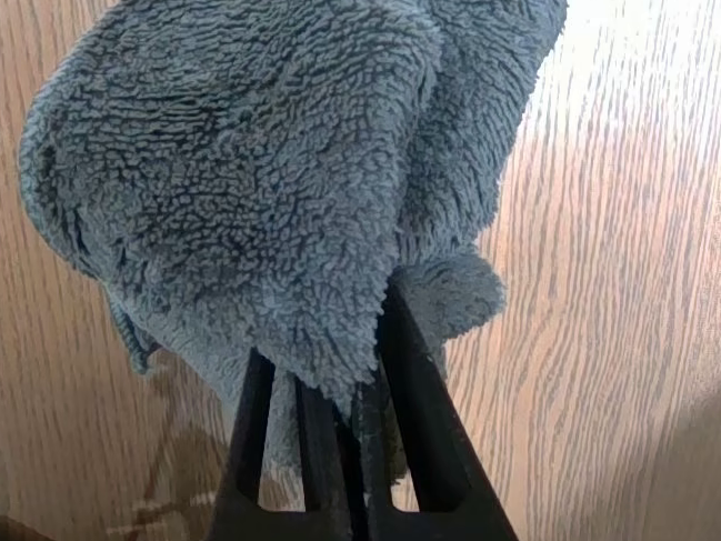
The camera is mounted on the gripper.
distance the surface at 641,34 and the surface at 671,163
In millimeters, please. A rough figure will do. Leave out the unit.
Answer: 81
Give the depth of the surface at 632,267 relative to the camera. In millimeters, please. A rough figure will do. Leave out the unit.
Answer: 492
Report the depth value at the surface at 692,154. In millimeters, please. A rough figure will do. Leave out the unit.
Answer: 470
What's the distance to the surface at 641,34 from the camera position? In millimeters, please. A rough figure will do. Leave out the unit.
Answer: 443
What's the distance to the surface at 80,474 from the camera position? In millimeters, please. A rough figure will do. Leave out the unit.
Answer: 495
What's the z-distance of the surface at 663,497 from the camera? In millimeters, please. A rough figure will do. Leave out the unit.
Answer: 559
